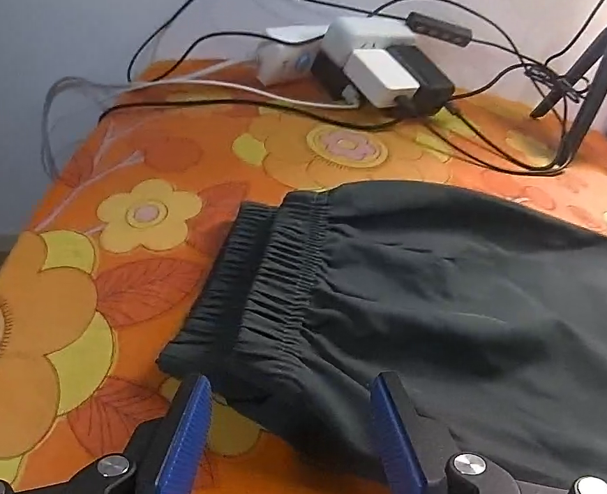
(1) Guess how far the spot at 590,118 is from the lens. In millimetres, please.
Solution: I'd say 329 millimetres.
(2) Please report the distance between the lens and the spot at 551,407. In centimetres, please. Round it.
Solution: Estimated at 16 centimetres.
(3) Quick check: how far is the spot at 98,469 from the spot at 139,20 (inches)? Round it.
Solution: Looks like 18 inches.
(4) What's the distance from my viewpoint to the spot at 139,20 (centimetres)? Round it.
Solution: It's about 40 centimetres away.
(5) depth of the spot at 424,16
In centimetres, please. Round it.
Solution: About 37 centimetres.
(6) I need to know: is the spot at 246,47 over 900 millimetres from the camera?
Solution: No.
